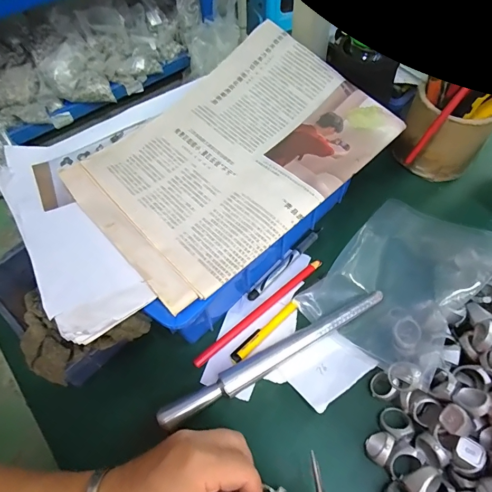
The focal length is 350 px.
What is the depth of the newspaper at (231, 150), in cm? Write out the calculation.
Opposite edges: (119, 253), (336, 70)
Real size parallel to the image plane ~ 27.0 cm
Size in pixels = sqrt((336 - 119)**2 + (253 - 70)**2) = 284 px
Depth = focal length * real size / size in pixels = 350 * 27.0 / 284 = 33.3 cm
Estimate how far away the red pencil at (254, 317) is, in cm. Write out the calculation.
Opposite edges: (194, 366), (320, 260)
Real size parallel to the image plane ~ 16.8 cm
Size in pixels = sqrt((320 - 194)**2 + (366 - 260)**2) = 165 px
Depth = focal length * real size / size in pixels = 350 * 16.8 / 165 = 35.6 cm
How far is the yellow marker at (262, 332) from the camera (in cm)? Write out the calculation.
Opposite edges: (233, 360), (296, 304)
Real size parallel to the image plane ~ 8.4 cm
Size in pixels = sqrt((296 - 233)**2 + (360 - 304)**2) = 84 px
Depth = focal length * real size / size in pixels = 350 * 8.4 / 84 = 35.0 cm
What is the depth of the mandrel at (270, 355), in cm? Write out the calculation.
Opposite edges: (159, 425), (381, 292)
Real size parallel to the image plane ~ 24.1 cm
Size in pixels = sqrt((381 - 159)**2 + (425 - 292)**2) = 259 px
Depth = focal length * real size / size in pixels = 350 * 24.1 / 259 = 32.6 cm
